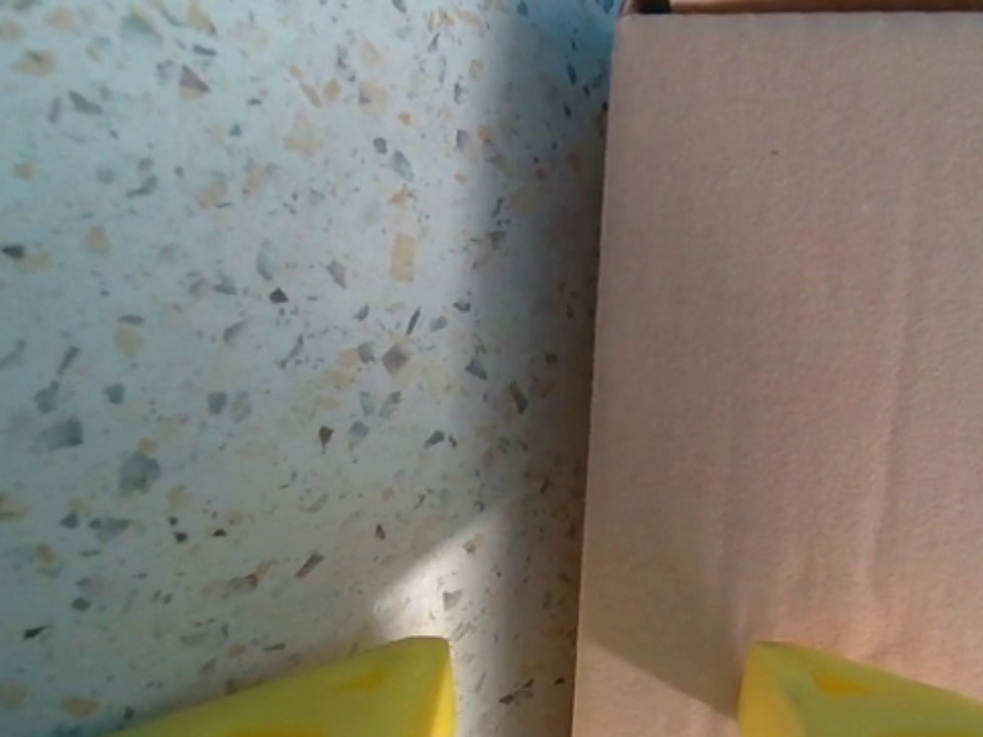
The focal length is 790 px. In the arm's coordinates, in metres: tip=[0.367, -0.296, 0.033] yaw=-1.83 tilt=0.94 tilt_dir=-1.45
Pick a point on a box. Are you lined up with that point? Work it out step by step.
Box: pixel (914, 411)
Spot straight below the gripper: (597, 679)
Offset right in the picture ≈ 0.015 m
Offset up in the picture ≈ 0.034 m
Picture right, in the arm's axes = (cos(yaw), sin(yaw)) = (cos(-1.83), sin(-1.83)) = (-0.256, -0.967)
Picture up, in the arm's axes = (-sin(yaw), cos(yaw)) = (0.967, -0.256)
Move = offset right * picture right + offset up * picture up = 0.015 * (-0.256, -0.967) + 0.034 * (0.967, -0.256) = (0.029, -0.023) m
New position = tip + move = (0.367, -0.296) + (0.029, -0.023) = (0.396, -0.319) m
Distance to move = sqrt(0.029^2 + (-0.023)^2) = 0.037 m
Lined up (within 0.02 m)? 0.037 >= 0.02, so no
